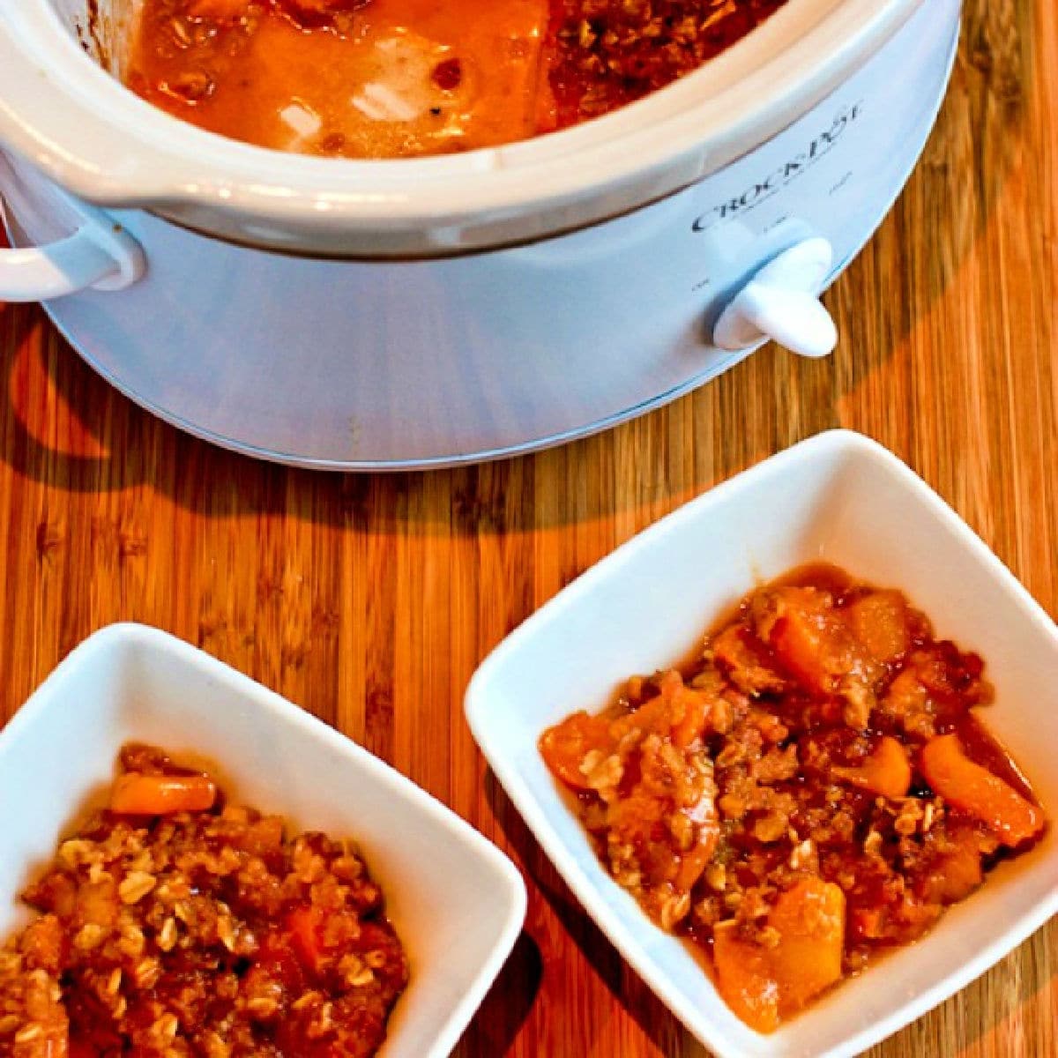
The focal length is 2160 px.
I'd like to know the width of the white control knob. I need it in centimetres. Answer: 3.4
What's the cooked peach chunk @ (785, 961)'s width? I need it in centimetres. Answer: 2.9
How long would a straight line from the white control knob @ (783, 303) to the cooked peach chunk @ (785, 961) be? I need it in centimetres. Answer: 16.4
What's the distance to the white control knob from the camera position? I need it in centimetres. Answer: 51.1
